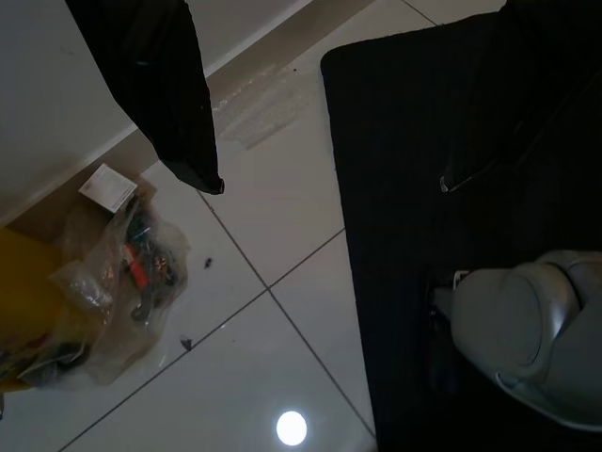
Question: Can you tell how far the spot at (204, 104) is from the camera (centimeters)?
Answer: 9.0 cm

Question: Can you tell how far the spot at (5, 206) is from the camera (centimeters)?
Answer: 58.2 cm

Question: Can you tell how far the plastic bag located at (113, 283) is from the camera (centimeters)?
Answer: 56.4 cm

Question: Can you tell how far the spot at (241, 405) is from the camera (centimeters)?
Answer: 57.1 cm

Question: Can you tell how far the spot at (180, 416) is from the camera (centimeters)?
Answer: 58.2 cm

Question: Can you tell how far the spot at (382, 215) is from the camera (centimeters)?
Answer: 62.3 cm

